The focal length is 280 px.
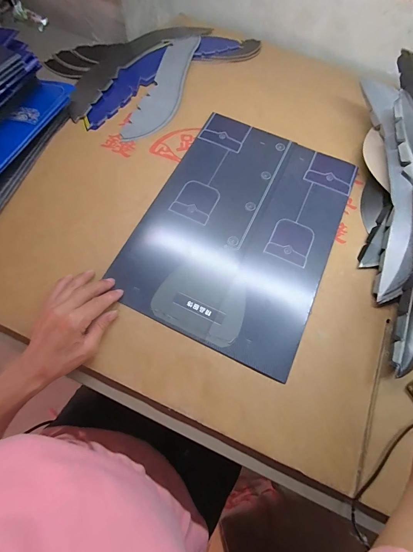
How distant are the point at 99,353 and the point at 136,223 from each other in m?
0.195

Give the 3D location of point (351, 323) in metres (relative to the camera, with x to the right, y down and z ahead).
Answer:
(0.202, 0.066, 0.389)

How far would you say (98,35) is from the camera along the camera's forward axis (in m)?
0.578

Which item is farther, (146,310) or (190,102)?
(190,102)

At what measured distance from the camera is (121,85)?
1.741ft

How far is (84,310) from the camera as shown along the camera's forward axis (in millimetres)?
329

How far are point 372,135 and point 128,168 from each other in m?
0.428

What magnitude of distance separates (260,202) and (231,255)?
0.104 meters

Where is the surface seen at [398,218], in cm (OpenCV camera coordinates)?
(28.5, -8.5, 41.4)

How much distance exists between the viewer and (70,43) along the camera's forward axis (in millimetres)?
584

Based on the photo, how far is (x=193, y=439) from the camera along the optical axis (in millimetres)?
336

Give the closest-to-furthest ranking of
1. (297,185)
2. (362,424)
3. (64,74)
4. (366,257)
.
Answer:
(362,424) < (366,257) < (297,185) < (64,74)

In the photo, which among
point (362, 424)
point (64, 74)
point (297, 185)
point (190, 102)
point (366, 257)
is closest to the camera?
point (362, 424)

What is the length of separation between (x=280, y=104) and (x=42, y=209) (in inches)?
19.13

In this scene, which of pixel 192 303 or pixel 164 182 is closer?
pixel 192 303

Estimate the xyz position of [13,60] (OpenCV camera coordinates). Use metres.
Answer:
(-0.286, -0.320, 0.414)

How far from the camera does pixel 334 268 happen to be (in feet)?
1.384

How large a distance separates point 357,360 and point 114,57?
2.272ft

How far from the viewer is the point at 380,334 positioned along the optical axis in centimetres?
38.6

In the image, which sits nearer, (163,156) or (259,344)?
(259,344)

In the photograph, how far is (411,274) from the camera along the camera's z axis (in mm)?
382

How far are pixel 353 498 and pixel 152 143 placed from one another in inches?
22.71

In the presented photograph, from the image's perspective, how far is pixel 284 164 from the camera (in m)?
0.480
